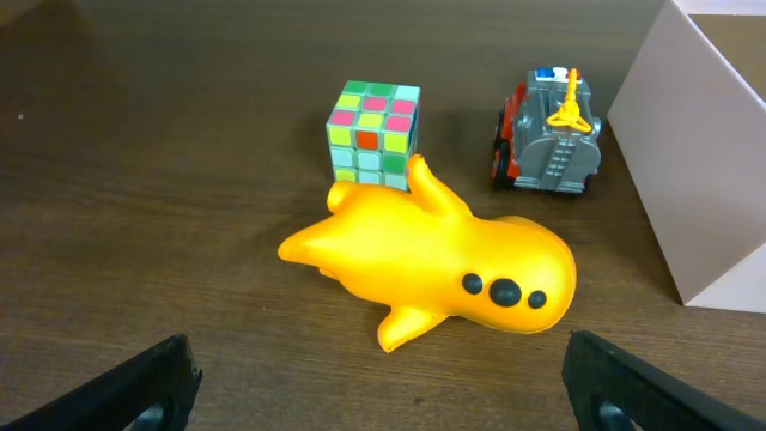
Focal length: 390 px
how should u move the fingers to reach the colour cube (side, height, depth)
7 mm to the left, then 17 mm up, then 190 mm forward

How far in the gripper's pointing direction does the small toy truck lie beyond the fingertips?
A: 586 mm
B: 155 mm
C: 302 mm
B

In the gripper's frame, what's the up/down move from the current aim to the small toy truck?
6 mm up

